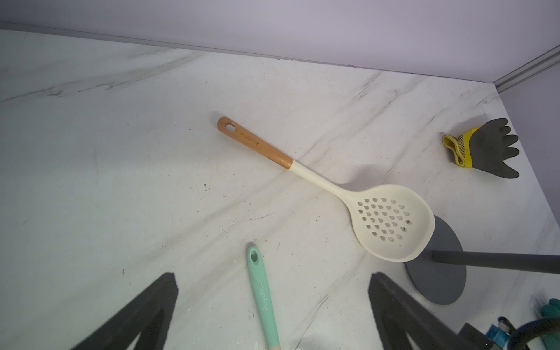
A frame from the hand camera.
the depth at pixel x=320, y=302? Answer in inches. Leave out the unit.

10.9

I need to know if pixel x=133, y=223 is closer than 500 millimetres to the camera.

yes

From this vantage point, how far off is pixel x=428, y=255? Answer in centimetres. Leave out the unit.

34.6

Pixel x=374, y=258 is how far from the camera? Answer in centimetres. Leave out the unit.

32.0

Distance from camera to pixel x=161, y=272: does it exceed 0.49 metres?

no

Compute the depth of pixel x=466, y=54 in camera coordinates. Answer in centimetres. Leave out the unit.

46.9

